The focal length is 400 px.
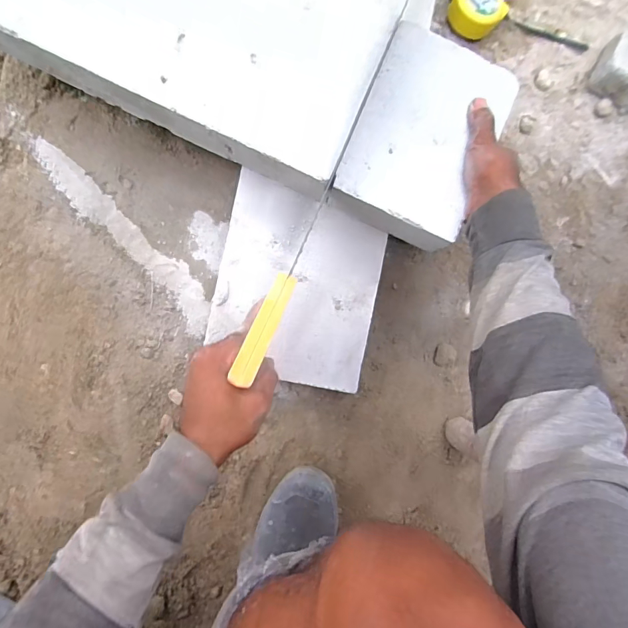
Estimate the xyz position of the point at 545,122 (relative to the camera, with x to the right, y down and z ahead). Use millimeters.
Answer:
(356, -294, 607)

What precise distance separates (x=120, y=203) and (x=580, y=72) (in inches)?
28.42

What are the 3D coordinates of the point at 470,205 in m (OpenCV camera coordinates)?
(0.168, -0.117, 0.426)

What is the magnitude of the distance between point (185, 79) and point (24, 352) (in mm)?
407

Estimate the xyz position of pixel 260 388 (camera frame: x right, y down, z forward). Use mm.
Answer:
(-46, 64, 336)

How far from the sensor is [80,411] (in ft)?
1.762

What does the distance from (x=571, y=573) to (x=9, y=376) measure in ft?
2.063

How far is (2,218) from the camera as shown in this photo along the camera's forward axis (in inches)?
21.29

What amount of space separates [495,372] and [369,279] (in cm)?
22.6

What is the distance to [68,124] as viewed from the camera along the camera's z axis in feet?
1.796

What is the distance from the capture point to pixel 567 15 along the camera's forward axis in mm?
617

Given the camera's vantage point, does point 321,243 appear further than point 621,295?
No

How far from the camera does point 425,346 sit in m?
0.597

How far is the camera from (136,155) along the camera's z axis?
1.832 ft

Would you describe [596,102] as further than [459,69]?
Yes

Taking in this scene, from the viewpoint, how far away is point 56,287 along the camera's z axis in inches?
21.56

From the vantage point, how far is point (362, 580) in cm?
17.7

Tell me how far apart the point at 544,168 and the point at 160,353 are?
640 millimetres

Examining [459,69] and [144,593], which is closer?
[144,593]

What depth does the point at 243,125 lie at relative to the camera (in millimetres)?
420

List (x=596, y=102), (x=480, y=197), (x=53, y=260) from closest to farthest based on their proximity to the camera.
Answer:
1. (x=480, y=197)
2. (x=53, y=260)
3. (x=596, y=102)

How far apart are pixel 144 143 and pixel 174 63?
17.4 centimetres

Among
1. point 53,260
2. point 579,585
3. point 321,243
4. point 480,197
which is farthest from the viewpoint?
point 53,260
